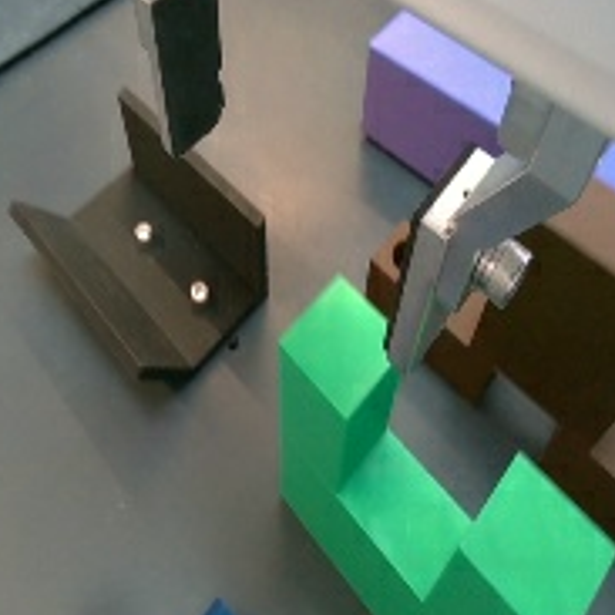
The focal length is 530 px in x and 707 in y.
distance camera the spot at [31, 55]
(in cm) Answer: The spot at [31, 55] lies at roughly 40.3 cm from the camera.
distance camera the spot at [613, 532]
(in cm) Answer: The spot at [613, 532] lies at roughly 24.6 cm from the camera.
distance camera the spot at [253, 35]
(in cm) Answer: The spot at [253, 35] lies at roughly 42.0 cm from the camera.
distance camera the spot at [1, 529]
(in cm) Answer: The spot at [1, 529] lies at roughly 23.6 cm from the camera.
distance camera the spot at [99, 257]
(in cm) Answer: The spot at [99, 257] lies at roughly 30.3 cm from the camera.
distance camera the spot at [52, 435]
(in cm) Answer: The spot at [52, 435] lies at roughly 25.9 cm from the camera.
